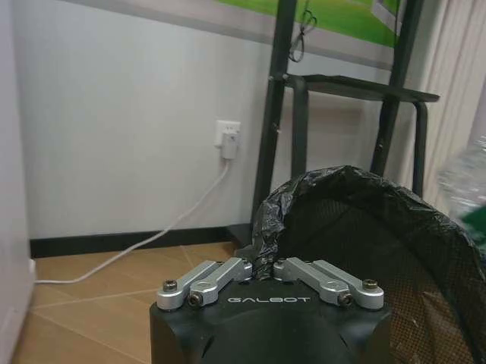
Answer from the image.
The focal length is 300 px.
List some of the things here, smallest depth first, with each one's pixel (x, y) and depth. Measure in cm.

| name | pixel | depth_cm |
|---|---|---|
| black metal rack | [391, 95] | 87.6 |
| white power plug | [230, 140] | 97.6 |
| white wall socket | [222, 127] | 98.0 |
| black cable | [308, 20] | 100.9 |
| beige curtain | [454, 65] | 114.5 |

